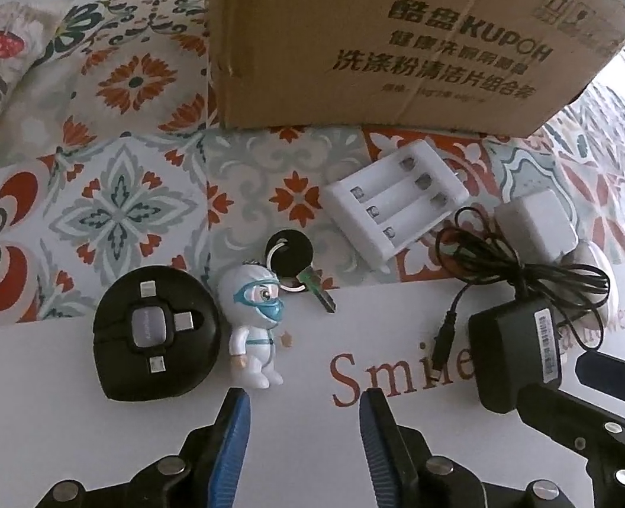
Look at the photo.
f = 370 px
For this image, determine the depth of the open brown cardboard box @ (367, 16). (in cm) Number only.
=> 12.7
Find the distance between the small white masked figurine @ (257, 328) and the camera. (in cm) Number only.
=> 13.9
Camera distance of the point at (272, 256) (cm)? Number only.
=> 16.8
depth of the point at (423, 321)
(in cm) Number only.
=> 17.7
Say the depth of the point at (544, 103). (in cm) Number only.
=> 19.6
